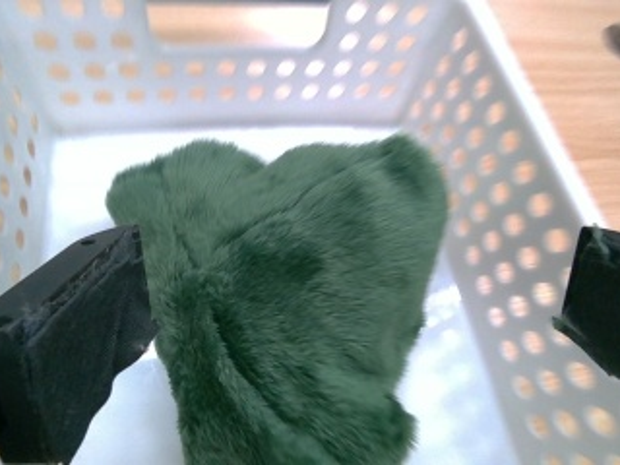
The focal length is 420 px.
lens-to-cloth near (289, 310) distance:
12.1 centimetres
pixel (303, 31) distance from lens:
27.6 centimetres
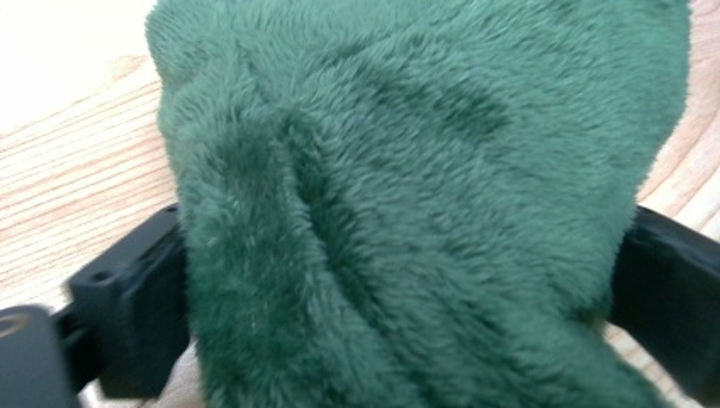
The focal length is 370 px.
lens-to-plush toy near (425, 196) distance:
5.2 centimetres
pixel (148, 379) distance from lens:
6.3 centimetres
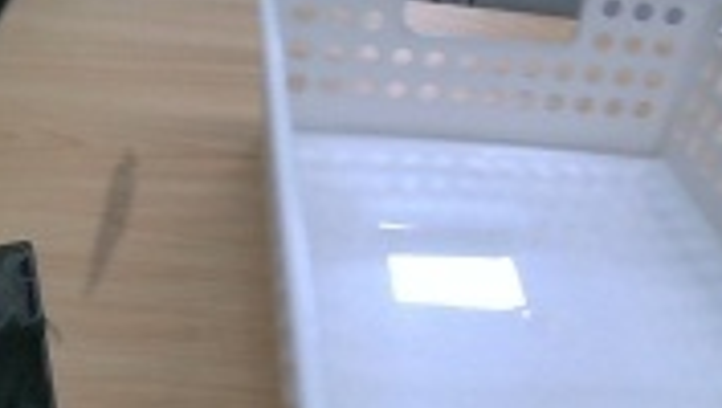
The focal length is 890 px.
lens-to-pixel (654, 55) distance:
40.1 centimetres
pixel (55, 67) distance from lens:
41.1 centimetres
